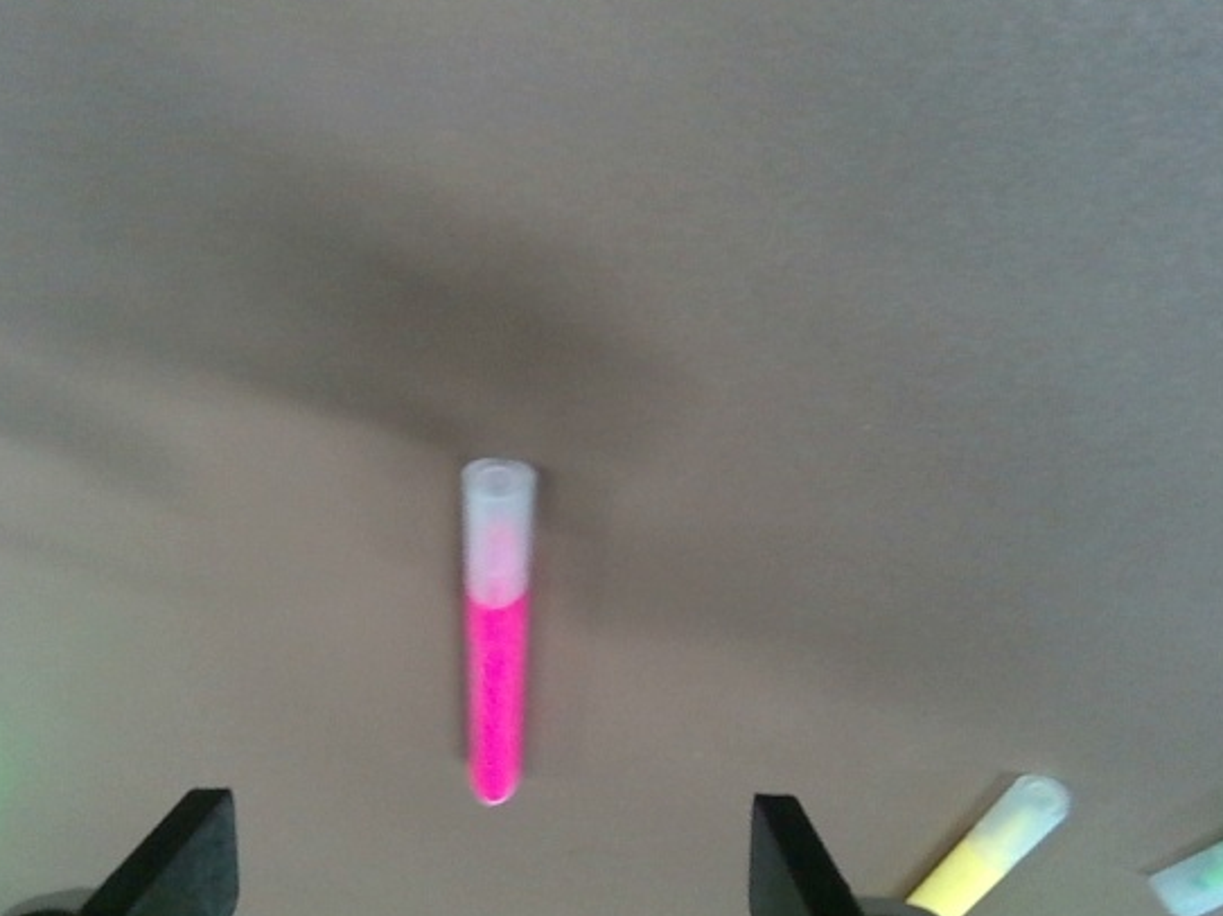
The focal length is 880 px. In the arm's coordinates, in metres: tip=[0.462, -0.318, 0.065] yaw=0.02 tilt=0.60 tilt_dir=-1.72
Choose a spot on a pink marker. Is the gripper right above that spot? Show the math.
Pink marker: pixel (497, 655)
Where the gripper would land: (536, 588)
Error right in the image: about -0.009 m
Error up in the image: about -0.019 m
Image right, in the arm's axes = (cos(yaw), sin(yaw)) = (cos(0.02), sin(0.02)) = (1.000, 0.020)
Image up, in the arm's axes = (-sin(yaw), cos(yaw)) = (-0.020, 1.000)
Move = error right * image right + error up * image up = -0.009 * (1.000, 0.020) + (-0.019) * (-0.020, 1.000) = (-0.009, -0.019) m
Goal = tip + move = (0.462, -0.318) + (-0.009, -0.019) = (0.453, -0.337) m
Distance to move = sqrt((-0.009)^2 + (-0.019)^2) = 0.021 m
Lined up (within 0.02 m)? 0.021 >= 0.02, so no
